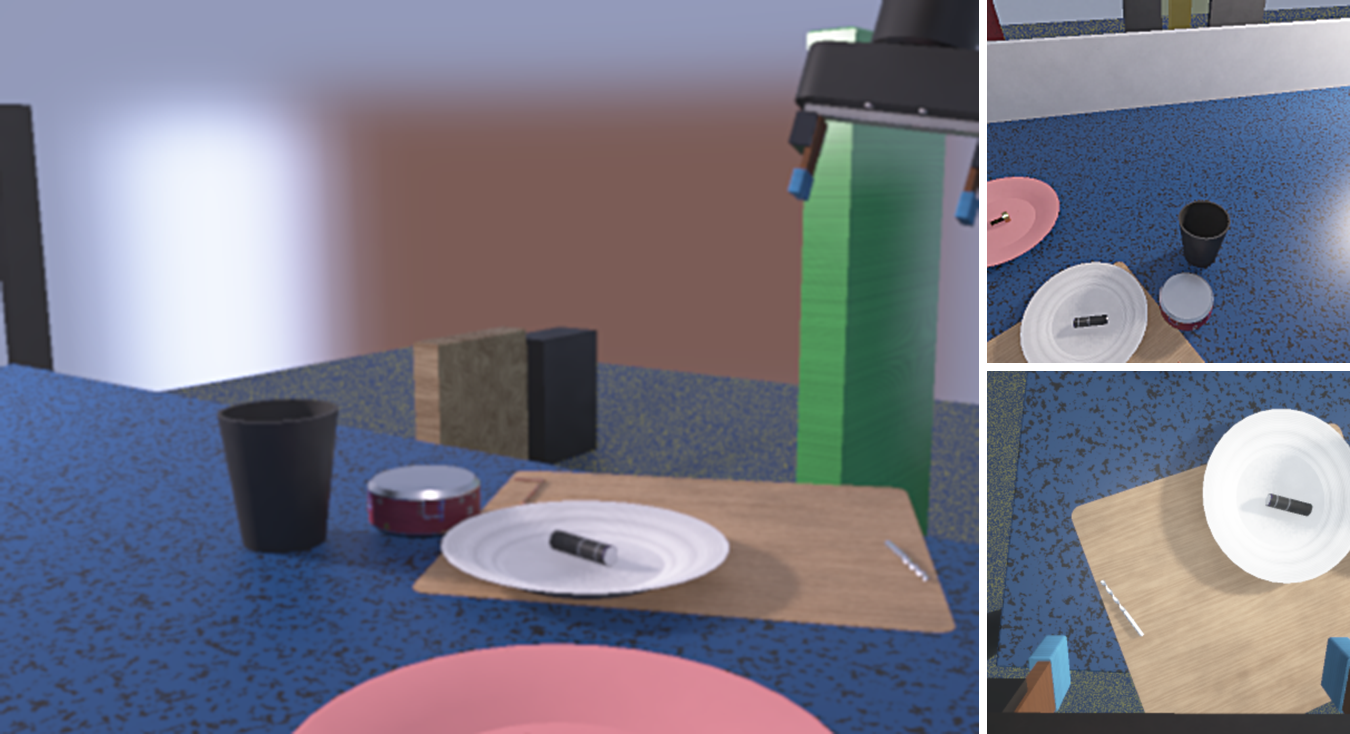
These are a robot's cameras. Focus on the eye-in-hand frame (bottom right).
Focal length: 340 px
The distance between the lens and the battery at [1288, 505] is 369 mm.
From the plate at [1289, 471] to the battery at [1288, 505] it is 44 mm.
Relative to the camera, the plate at [1289, 471] sits at a depth of 386 mm.
Looking through the camera, point [1261, 446] is about 379 mm away.
